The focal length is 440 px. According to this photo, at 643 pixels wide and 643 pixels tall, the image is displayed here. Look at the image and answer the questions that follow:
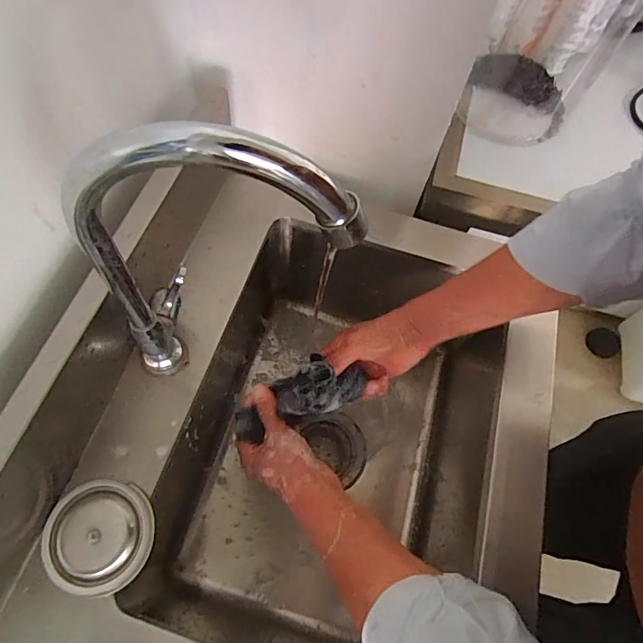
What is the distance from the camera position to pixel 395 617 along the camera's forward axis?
0.280m

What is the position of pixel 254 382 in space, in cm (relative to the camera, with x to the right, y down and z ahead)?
(-9.5, 8.6, 62.3)

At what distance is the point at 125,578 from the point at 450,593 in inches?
9.47

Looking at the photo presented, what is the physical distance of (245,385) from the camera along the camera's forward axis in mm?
614

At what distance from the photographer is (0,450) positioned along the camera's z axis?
0.931 feet

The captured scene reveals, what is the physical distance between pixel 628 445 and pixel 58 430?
0.652 m

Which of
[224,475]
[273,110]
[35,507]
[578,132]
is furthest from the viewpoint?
[578,132]

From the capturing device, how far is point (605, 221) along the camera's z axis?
33.4 centimetres

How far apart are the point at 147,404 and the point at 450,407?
419 mm

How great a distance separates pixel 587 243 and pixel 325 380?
24.5 cm

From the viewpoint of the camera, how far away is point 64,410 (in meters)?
0.371

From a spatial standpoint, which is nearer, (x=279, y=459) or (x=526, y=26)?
(x=279, y=459)

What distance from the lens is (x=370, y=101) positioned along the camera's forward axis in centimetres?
46.0

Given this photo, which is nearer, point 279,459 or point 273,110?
point 279,459

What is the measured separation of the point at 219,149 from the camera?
18.4 cm

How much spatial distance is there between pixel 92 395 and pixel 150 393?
0.048 metres

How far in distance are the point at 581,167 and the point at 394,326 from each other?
2.117 ft

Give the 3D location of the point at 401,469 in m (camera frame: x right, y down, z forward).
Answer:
(0.107, 0.199, 0.600)

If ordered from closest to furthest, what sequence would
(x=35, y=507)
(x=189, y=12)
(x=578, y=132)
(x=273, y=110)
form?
1. (x=35, y=507)
2. (x=189, y=12)
3. (x=273, y=110)
4. (x=578, y=132)

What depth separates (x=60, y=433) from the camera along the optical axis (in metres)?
0.368

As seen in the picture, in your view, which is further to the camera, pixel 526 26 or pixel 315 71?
pixel 526 26

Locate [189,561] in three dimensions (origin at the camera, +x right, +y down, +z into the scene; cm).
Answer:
(-15.6, 28.2, 51.8)

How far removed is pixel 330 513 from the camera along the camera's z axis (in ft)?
1.190
